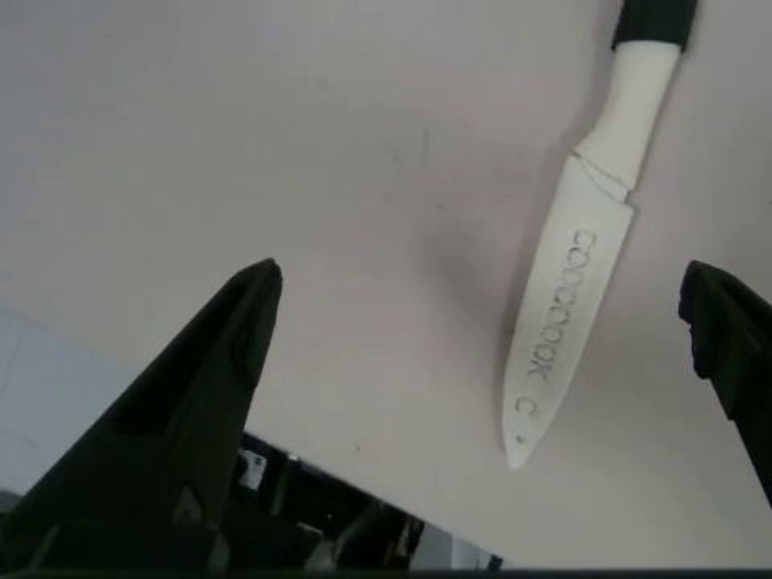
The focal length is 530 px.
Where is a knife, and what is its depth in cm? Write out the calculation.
Pixel: (591, 214)
Endpoints: (549, 216), (622, 240)
Apparent span = sqrt((622 - 549)^2 + (240 - 216)^2) = 77 px
Physical span: about 2.6 cm
Distance = focal length * physical span / apparent span = 530 * 2.6 / 77 = 17.9 cm
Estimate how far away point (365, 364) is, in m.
0.20
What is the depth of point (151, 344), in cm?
20.8
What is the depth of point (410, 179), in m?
0.19
